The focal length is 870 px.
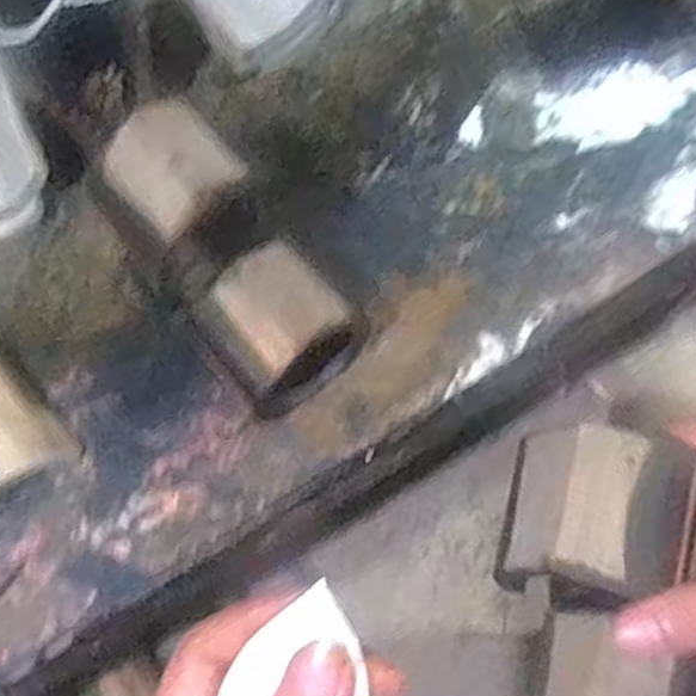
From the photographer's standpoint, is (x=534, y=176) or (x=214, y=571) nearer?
(x=214, y=571)

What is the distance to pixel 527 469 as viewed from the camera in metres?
0.351

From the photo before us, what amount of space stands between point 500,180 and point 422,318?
0.103 m

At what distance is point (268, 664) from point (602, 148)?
15.39 inches

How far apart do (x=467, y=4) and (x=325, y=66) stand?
10.3 centimetres

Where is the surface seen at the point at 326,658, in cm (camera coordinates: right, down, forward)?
(-0.7, 9.7, 26.3)

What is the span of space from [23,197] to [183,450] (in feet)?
0.578

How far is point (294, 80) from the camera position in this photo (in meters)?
0.558

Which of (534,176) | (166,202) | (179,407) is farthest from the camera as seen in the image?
(534,176)

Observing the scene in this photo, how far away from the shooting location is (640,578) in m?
0.310

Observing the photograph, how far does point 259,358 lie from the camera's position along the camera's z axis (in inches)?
16.43

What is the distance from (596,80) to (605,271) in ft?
0.434

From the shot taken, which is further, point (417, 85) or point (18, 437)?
point (417, 85)

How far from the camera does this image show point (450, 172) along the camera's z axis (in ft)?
1.761

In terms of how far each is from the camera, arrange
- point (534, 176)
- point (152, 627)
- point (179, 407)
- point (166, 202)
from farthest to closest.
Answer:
point (534, 176), point (179, 407), point (152, 627), point (166, 202)

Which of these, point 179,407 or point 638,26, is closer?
point 179,407

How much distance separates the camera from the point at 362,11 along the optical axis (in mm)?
577

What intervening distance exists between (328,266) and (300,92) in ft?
0.389

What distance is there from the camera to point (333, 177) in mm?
531

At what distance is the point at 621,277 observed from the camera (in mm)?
501

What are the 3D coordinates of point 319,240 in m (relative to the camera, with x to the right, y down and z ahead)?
(-0.017, -0.063, 0.519)

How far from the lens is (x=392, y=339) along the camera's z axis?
490 millimetres

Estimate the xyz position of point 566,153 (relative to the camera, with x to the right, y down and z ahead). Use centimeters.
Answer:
(13.2, -11.6, 53.8)
